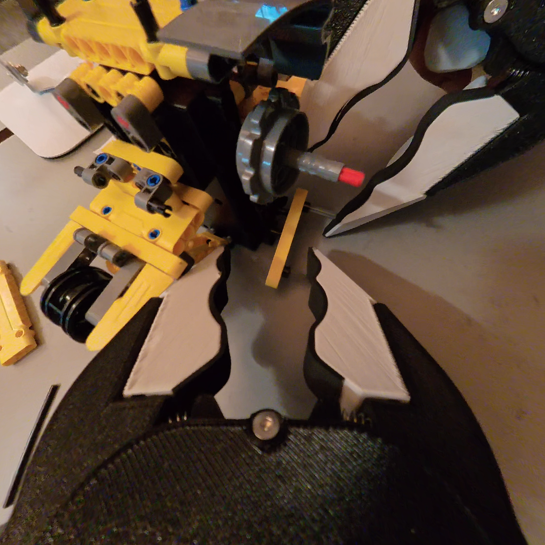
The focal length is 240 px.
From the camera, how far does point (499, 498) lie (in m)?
0.045

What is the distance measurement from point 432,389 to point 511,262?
14.9 cm

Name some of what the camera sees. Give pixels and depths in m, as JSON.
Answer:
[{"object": "thin yellow beam", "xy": [285, 237], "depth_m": 0.150}]

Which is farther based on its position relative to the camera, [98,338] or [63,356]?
[63,356]

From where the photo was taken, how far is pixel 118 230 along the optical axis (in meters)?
0.106

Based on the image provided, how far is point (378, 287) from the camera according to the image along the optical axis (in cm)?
15.9

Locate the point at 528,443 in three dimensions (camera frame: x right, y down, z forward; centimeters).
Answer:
(13.1, 8.7, 12.1)

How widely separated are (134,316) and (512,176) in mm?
259

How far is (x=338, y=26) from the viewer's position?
3.85 inches

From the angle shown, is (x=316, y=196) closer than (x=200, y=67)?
No

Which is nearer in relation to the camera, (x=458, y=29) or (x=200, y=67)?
(x=200, y=67)

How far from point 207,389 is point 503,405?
0.160 metres

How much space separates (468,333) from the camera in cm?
14.3

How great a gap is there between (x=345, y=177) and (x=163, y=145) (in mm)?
73

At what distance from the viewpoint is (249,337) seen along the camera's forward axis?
15.6cm

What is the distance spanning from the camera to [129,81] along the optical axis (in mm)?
77

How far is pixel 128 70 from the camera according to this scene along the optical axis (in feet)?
0.261

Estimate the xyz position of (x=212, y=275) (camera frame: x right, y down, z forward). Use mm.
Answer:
(-27, 1, 106)
